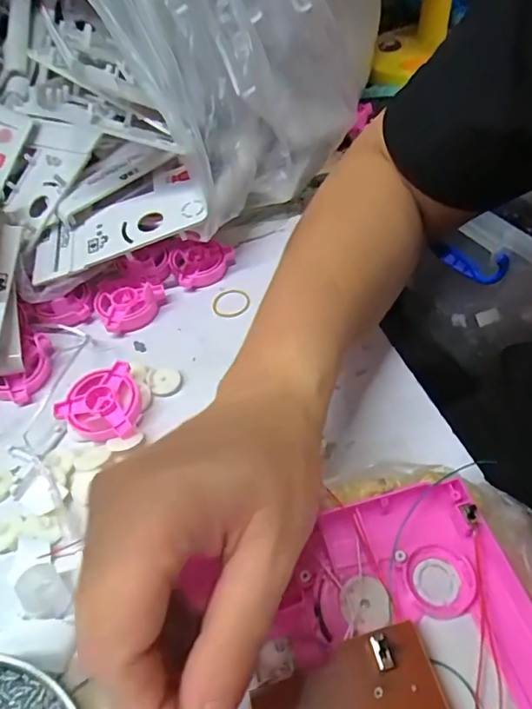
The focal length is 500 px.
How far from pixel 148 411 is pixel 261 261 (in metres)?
0.17

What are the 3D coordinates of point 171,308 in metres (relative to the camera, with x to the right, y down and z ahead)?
(-0.077, -0.037, 0.412)

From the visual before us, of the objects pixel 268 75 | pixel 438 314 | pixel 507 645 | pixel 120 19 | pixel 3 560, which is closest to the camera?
pixel 507 645

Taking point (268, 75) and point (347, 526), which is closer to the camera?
point (347, 526)

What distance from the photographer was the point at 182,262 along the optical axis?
444 mm

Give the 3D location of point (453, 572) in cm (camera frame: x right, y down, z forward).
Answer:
(8.6, 10.0, 23.1)

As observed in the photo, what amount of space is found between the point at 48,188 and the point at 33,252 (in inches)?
2.28

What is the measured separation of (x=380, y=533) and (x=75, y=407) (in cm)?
20.8

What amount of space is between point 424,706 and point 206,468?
0.13 metres

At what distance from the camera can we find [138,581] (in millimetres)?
142

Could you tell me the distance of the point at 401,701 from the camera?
0.638 feet

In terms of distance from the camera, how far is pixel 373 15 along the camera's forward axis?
0.50 m

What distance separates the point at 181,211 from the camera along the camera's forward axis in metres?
0.39

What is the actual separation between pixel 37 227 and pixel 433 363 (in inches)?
20.74

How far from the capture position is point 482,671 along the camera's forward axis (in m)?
0.21

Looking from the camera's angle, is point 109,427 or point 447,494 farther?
point 109,427

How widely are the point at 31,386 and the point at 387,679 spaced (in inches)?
11.39

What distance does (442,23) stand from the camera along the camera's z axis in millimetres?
658

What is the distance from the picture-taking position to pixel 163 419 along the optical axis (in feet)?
1.12

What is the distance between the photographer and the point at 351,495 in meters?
0.25

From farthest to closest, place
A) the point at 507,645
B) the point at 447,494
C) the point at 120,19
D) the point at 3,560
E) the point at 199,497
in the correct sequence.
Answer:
the point at 120,19, the point at 3,560, the point at 447,494, the point at 507,645, the point at 199,497

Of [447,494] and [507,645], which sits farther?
[447,494]

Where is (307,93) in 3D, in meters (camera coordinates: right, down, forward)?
(0.037, -0.231, 0.444)
